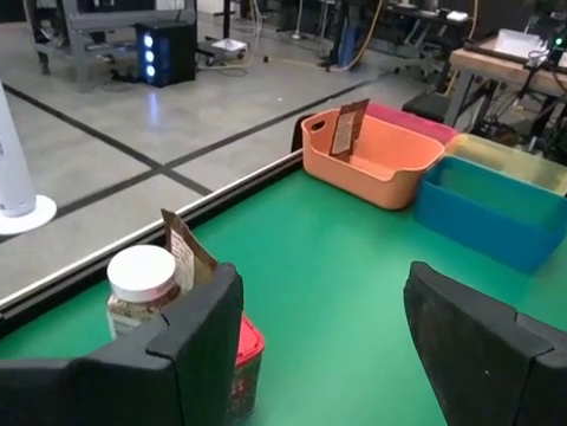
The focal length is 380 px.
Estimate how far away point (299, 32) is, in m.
5.840
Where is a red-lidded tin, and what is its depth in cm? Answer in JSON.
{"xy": [251, 337], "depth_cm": 26.6}
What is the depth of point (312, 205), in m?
0.578
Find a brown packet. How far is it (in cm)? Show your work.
Pixel: (350, 118)
Edges: (339, 158), (355, 103)
Size in the image = √((355 - 339)² + (158 - 103)²) = 57 px
Real size ≈ 8.9 cm
Distance from the camera = focal length × real size / size in the image = 380 × 8.9 / 57 = 59.3 cm
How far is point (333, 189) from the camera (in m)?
0.624
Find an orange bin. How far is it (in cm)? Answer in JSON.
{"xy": [395, 154], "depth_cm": 67.7}
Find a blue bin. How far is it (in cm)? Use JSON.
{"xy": [504, 217], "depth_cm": 49.3}
